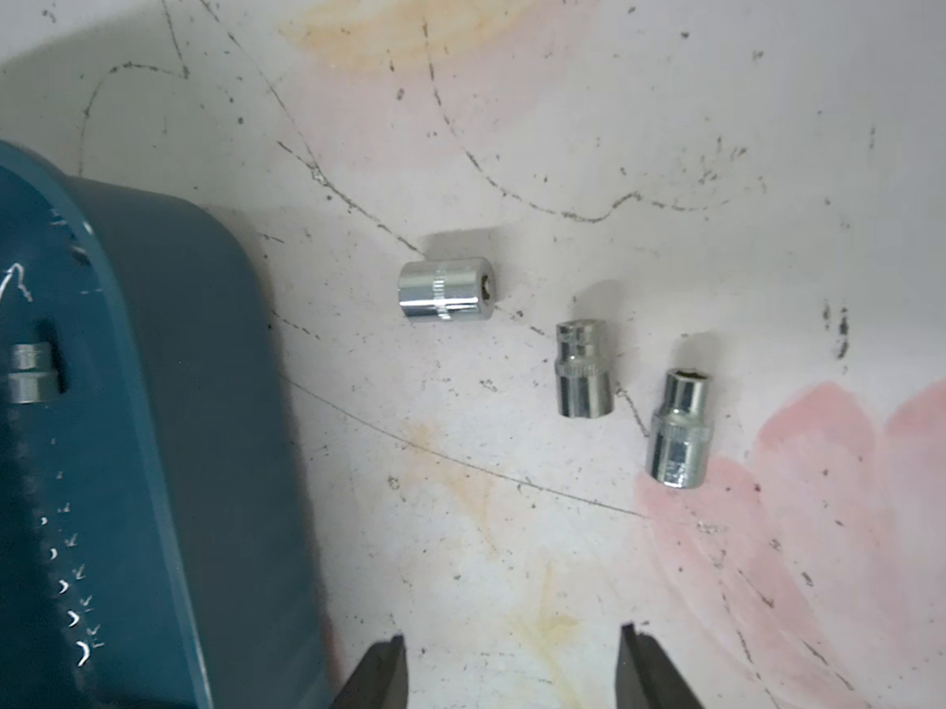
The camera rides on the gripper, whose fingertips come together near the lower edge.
Question: closest to fingertips? the box @ (206, 388) / the chrome socket @ (32, 374)
[A] the box [B] the chrome socket
Answer: A

